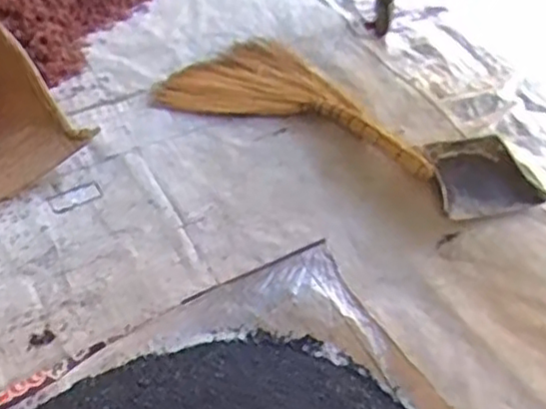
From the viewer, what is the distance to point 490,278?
1523mm

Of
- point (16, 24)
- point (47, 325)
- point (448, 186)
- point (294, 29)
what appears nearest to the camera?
point (47, 325)

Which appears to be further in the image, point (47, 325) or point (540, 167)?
point (540, 167)

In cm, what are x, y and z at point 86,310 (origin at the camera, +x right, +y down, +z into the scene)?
(-38.4, 21.8, 144.5)

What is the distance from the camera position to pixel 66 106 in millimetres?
1796

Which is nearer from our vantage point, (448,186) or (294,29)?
(448,186)

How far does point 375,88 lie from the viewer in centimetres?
184.7

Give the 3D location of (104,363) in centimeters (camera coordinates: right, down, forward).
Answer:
(-32.8, 30.9, 136.6)

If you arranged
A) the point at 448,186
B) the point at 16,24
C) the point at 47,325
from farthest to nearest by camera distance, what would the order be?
the point at 16,24, the point at 448,186, the point at 47,325

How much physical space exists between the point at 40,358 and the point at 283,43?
1.062 metres

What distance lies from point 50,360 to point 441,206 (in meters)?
0.911

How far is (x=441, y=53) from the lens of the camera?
1990mm

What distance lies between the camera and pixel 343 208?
1.627m

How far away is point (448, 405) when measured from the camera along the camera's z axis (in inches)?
52.43

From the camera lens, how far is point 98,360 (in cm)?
136.3

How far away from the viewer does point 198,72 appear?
1.897 meters

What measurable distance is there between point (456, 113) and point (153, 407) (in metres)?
1.084

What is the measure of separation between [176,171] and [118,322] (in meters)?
0.414

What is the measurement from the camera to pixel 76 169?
1.691 meters

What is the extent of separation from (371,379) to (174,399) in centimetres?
38.3

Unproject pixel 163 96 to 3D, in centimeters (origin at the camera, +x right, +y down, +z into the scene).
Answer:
(-28.6, -28.2, 183.2)

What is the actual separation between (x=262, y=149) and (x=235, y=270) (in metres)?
0.332
